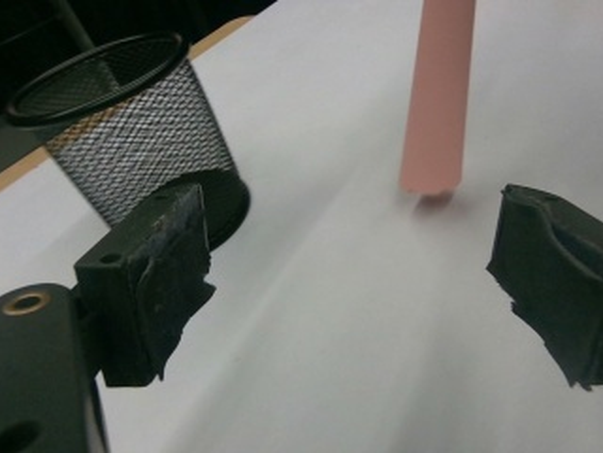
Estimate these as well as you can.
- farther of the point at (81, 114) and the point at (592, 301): The point at (81, 114)
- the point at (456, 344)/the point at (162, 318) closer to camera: The point at (162, 318)
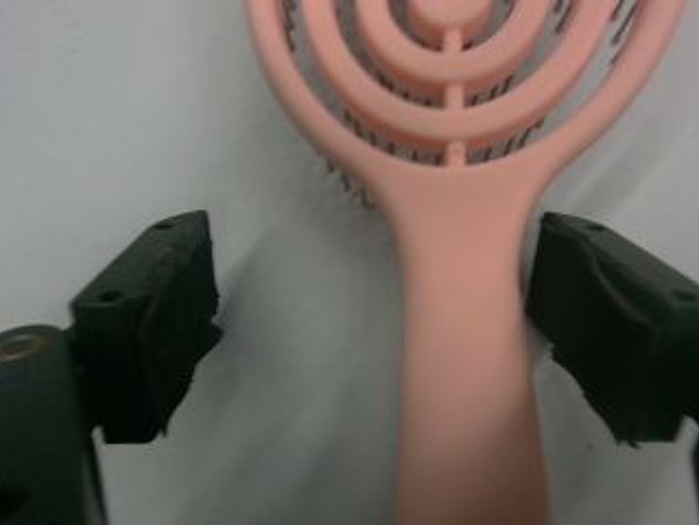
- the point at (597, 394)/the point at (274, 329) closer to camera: The point at (597, 394)
